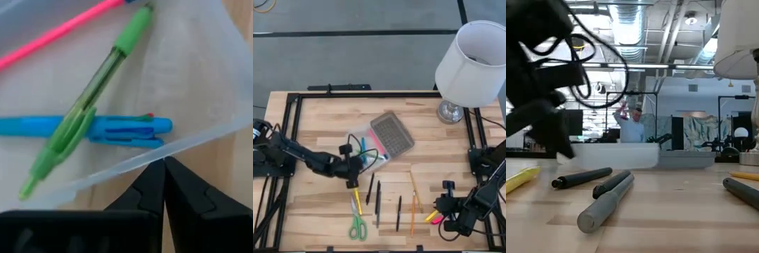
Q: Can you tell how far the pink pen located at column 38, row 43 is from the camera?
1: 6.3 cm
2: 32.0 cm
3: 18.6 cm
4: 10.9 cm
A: 3
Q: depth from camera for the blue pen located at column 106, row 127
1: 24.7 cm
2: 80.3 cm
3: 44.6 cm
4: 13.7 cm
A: 4
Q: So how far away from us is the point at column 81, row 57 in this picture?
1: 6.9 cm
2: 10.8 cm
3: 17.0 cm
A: 3
